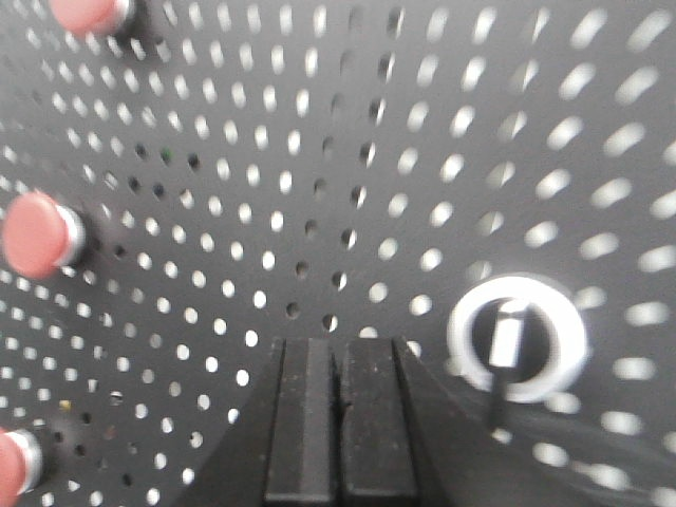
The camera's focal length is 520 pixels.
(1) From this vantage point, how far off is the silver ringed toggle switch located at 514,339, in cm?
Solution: 15.1 centimeters or so.
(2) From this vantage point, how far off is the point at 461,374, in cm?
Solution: 17.5 centimeters or so.
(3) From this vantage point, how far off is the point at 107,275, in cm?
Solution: 24.2 centimeters or so.
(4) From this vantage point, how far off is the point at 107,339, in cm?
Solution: 24.1 centimeters or so.
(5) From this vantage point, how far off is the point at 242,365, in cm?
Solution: 20.9 centimeters or so.
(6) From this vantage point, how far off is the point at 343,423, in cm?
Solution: 8.5 centimeters or so.
